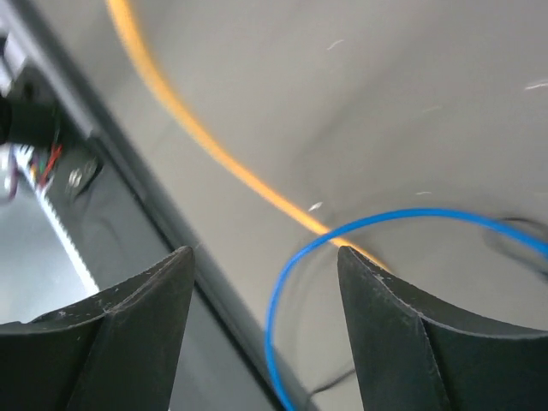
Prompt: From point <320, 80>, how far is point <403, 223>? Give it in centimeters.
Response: 14.5 centimeters.

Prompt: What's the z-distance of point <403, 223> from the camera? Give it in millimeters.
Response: 274 millimeters.

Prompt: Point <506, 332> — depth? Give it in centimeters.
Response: 5.9 centimeters.

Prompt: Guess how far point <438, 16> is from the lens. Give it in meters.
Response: 0.260 meters.

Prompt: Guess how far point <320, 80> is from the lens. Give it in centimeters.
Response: 29.8 centimeters.

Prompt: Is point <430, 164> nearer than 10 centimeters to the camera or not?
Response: Nope.

